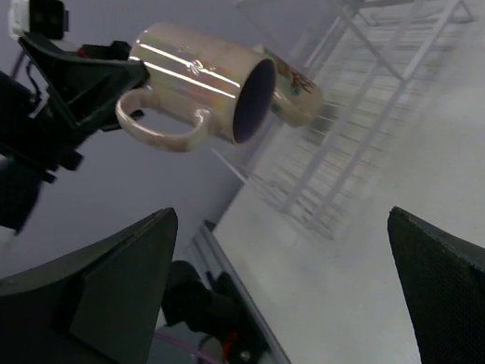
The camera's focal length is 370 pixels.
<question>Assess: is the cream mug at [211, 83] too wide for a finger spread of 5 cm?
[1] No
[2] Yes</question>
<answer>[2]</answer>
<question>Which is it for the cream mug to reach the dish rack at [310, 169]: farther from the camera, or closer to it?
[1] farther
[2] closer</question>
<answer>[1]</answer>
<question>which direction does the dish rack at [310, 169] need to be dragged to reach the cream mug, right or left?
[1] left
[2] right</question>
<answer>[1]</answer>
<question>Vertical direction only, in the image: which way is the dish rack at [310, 169] from the cream mug, up or down?
[1] down
[2] up</question>
<answer>[1]</answer>
